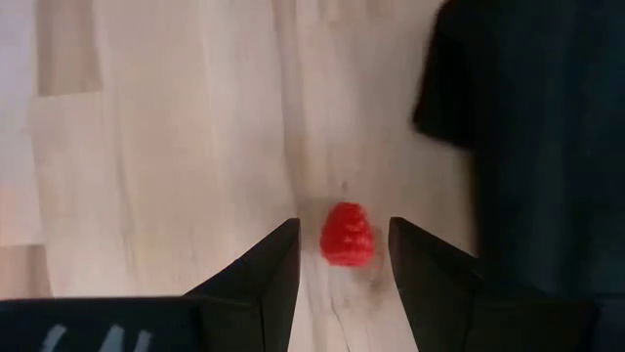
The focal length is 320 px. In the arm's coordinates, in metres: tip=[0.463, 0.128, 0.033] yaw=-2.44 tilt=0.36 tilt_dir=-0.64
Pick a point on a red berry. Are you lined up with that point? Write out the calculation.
Red berry: at (348, 235)
Where the gripper would land: (348, 219)
Offset right in the image ≈ 0.000 m
Offset up in the image ≈ -0.006 m
Image right, in the arm's axes = (cos(yaw), sin(yaw)) = (cos(-2.44), sin(-2.44)) = (-0.764, -0.645)
Image up, in the arm's axes = (-sin(yaw), cos(yaw)) = (0.645, -0.764)
Move = offset right · image right + offset up · image up = 0.000 · (-0.764, -0.645) + (-0.006) · (0.645, -0.764) = (-0.004, 0.005) m
Target = tip + move = (0.463, 0.128) + (-0.004, 0.005) = (0.459, 0.133) m
Length of the move = √((-0.004)² + 0.005²) = 0.006 m
Lined up (within 0.02 m)? 0.006 < 0.02, so yes
